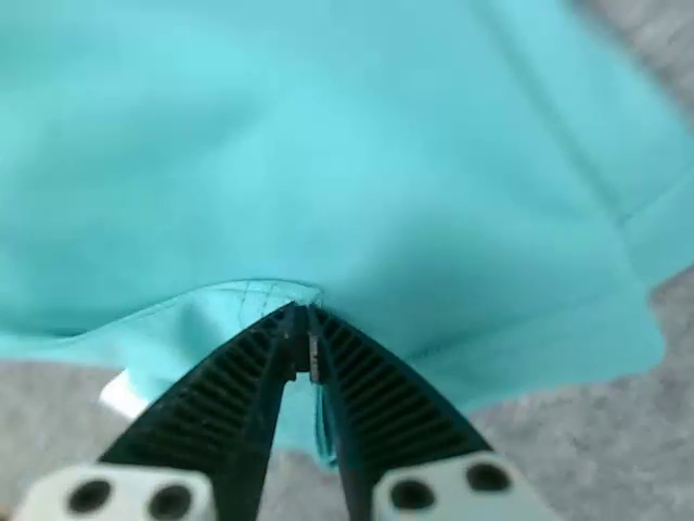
1. Compute the depth of the spot at <451, 197> in camera coordinates. I need it in cm. A rough figure will do. Leave out the unit.
12
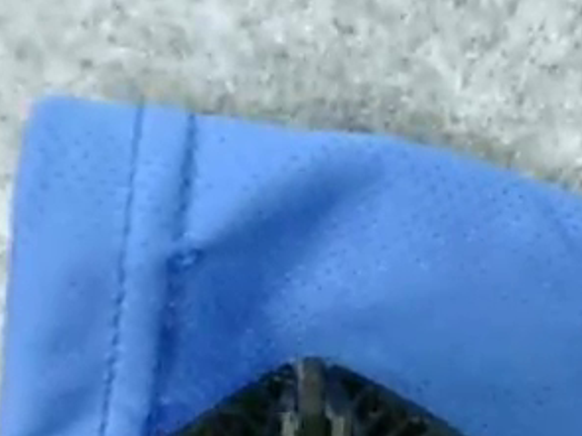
2. Compute the depth of the spot at <362, 83> in camera coordinates. I need it in cm. A rough figure will do. Leave out the unit.
11
